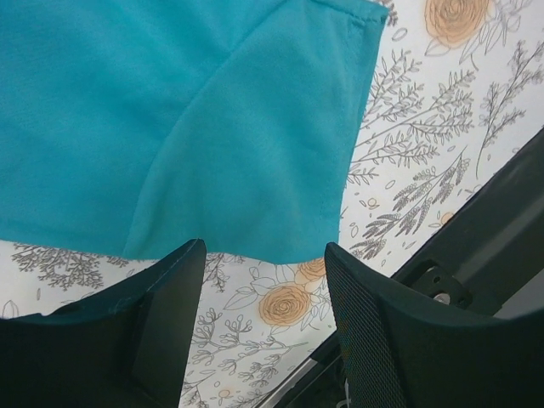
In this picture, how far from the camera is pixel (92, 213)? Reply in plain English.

The estimated depth of pixel (92, 213) from the camera is 18.1 centimetres.

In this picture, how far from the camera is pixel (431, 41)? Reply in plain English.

The estimated depth of pixel (431, 41) from the camera is 18.7 centimetres.

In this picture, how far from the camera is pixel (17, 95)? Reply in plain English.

The estimated depth of pixel (17, 95) from the camera is 15.1 centimetres.

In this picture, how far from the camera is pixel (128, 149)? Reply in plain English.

The estimated depth of pixel (128, 149) from the camera is 17.3 centimetres.

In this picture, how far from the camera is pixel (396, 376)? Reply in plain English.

The estimated depth of pixel (396, 376) from the camera is 6.7 centimetres.

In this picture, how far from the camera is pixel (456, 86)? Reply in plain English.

The estimated depth of pixel (456, 86) from the camera is 20.2 centimetres.

